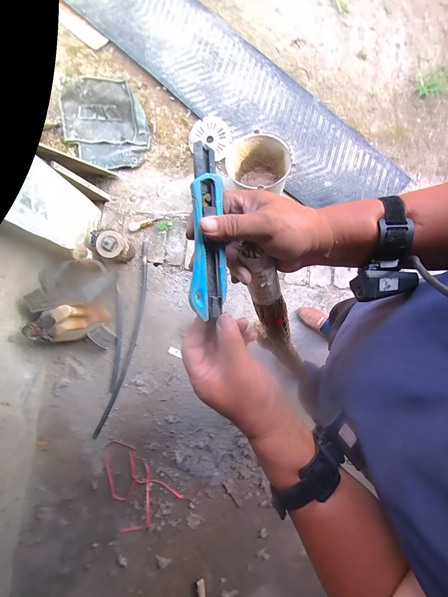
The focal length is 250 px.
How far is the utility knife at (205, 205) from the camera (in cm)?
24.4
